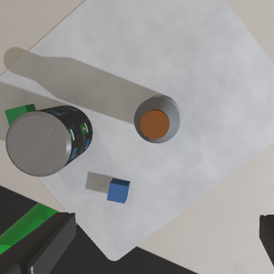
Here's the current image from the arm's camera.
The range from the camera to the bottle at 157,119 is 370 mm.
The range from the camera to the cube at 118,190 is 492 mm.
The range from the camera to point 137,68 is 489 mm.
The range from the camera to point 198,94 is 485 mm.
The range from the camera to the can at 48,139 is 403 mm.
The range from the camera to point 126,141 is 506 mm.
